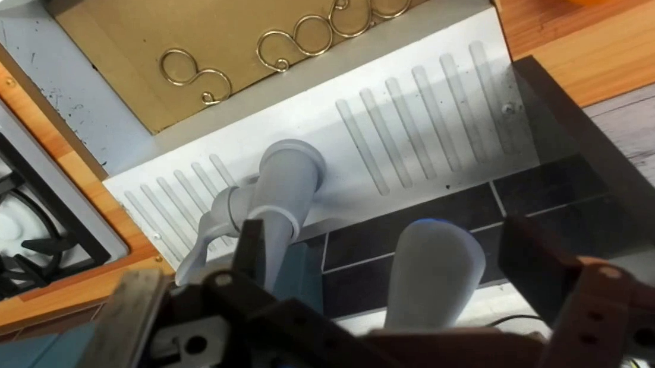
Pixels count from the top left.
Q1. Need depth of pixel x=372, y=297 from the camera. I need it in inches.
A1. 11.0

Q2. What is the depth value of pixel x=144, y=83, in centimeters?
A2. 42.3

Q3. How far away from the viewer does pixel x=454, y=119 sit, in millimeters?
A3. 302

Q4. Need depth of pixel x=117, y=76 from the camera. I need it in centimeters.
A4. 41.8

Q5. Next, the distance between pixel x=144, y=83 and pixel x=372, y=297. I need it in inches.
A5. 12.0

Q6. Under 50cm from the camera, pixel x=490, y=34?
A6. yes

